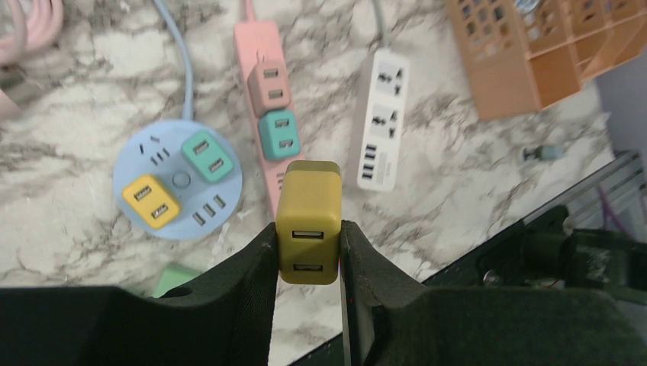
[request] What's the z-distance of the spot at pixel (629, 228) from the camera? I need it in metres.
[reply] About 0.60m
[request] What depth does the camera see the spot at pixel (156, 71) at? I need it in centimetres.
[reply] About 31cm
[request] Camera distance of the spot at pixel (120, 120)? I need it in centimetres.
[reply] About 30cm
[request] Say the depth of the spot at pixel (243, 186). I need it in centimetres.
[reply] About 35cm
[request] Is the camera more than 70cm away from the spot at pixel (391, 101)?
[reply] No
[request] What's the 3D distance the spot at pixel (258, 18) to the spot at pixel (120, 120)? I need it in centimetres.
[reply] About 17cm
